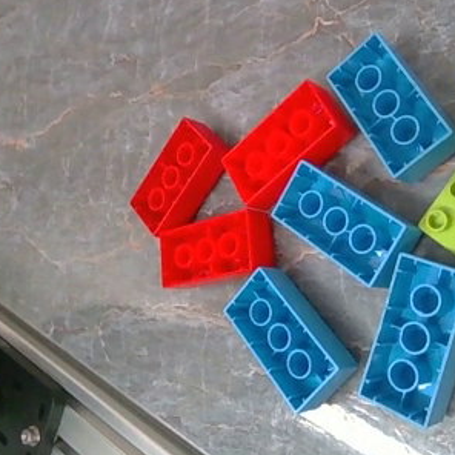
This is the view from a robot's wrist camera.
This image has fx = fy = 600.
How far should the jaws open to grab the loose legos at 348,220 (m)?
0.032 m
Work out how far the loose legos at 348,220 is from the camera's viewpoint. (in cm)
26.9 cm
